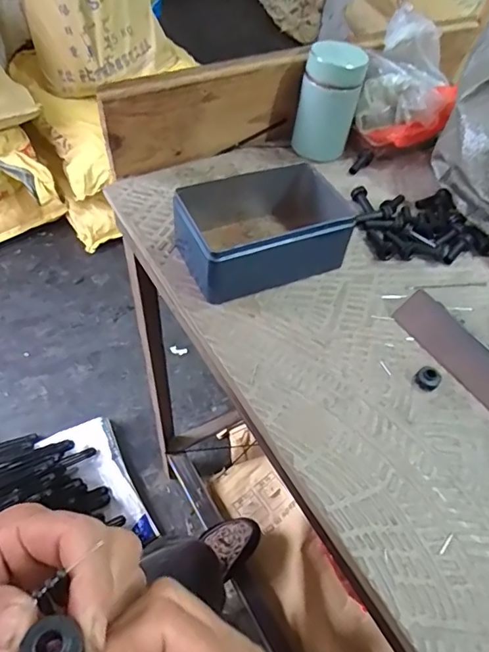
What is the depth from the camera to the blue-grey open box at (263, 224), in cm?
46.1
